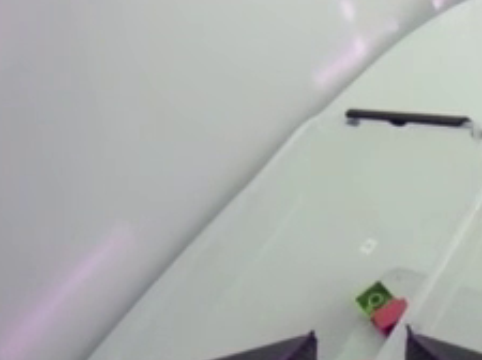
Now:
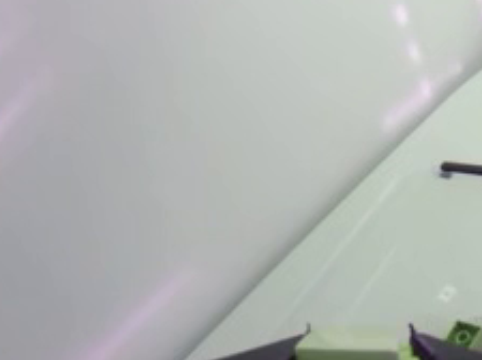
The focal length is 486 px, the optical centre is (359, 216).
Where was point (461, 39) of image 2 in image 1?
out of view
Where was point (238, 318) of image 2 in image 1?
[170, 276]
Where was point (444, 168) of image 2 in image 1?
[350, 115]
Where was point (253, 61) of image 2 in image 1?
[182, 21]
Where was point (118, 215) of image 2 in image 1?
[51, 177]
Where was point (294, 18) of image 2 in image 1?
out of view
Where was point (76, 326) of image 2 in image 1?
[14, 289]
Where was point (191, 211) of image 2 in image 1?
[122, 170]
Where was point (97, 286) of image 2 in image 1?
[32, 247]
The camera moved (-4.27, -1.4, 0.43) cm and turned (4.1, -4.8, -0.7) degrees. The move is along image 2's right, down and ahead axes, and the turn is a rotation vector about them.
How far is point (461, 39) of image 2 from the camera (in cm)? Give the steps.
Match in image 1: out of view, so can't triangulate
Estimated depth ≈ 84.6 cm
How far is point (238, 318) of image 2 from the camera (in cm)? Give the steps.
Match in image 1: (170, 276)
Lens distortion: too large to triangulate
Estimated depth ≈ 64.5 cm
